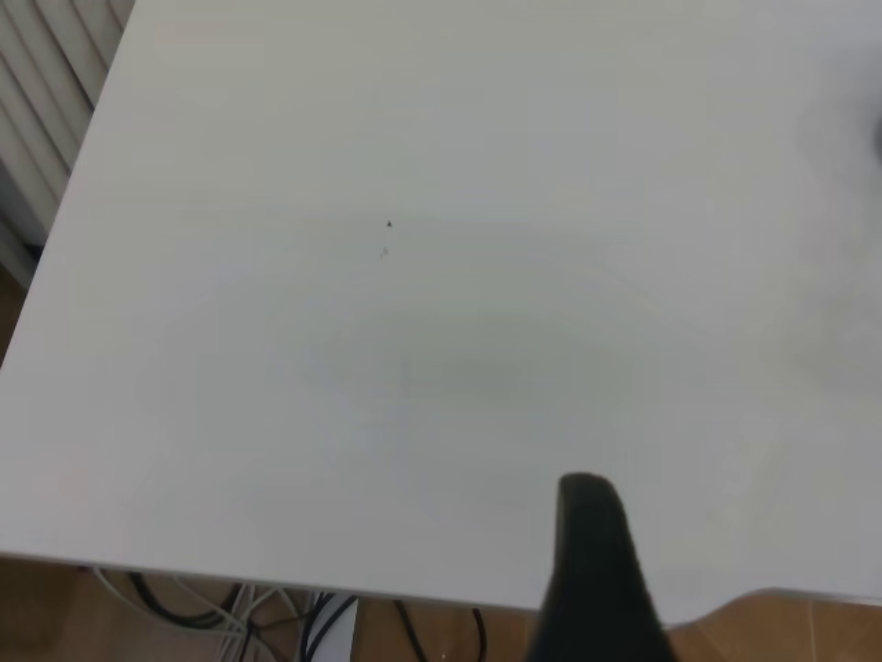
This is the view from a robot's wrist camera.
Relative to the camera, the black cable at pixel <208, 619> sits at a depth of 120.0 cm.
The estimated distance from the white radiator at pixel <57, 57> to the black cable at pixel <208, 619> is 80.2 cm.
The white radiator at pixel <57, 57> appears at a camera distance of 70.1 cm.
